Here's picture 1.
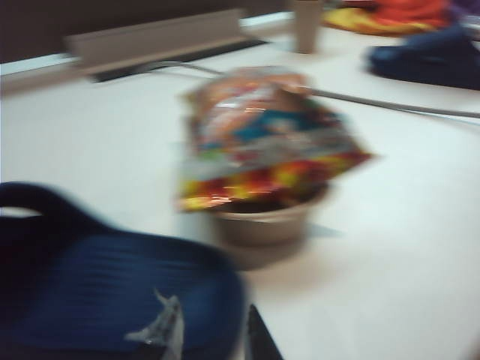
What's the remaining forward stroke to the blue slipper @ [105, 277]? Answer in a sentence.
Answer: Measured along the approach axis, the fingertips are short of the blue slipper @ [105, 277] by 9.9 cm.
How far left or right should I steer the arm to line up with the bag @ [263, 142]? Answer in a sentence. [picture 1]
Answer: The side-to-side move that centers the gripper on the bag @ [263, 142] is 2.0 cm to the right.
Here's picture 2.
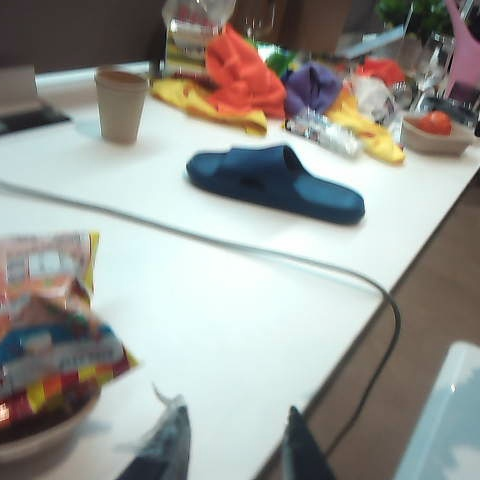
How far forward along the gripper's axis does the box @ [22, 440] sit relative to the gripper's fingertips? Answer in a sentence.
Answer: Looking down the gripper's axis, the fingertips are behind the box @ [22, 440] by 12.5 cm.
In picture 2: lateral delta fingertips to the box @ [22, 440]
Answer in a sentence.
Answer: Compared with the fingertips, the box @ [22, 440] sits off to the side by 15.6 cm to the left.
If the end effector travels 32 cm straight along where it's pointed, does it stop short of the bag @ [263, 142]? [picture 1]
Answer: No
